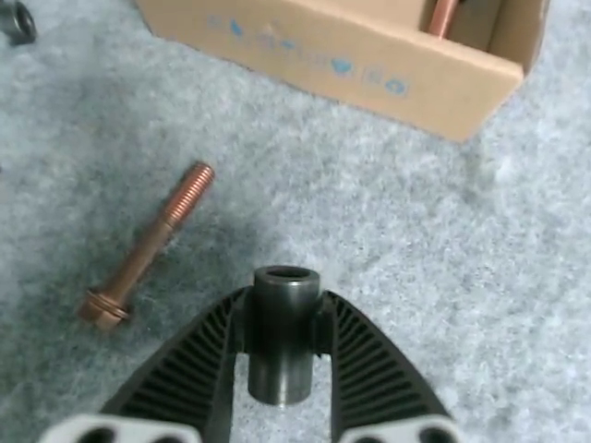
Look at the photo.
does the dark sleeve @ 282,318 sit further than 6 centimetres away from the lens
Yes.
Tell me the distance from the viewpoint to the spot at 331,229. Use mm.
~173 millimetres.
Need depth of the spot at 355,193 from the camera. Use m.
~0.177 metres.
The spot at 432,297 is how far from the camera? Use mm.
~168 millimetres.
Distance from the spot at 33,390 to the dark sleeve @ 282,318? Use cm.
~10.7 centimetres.
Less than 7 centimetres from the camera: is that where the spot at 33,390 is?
No.
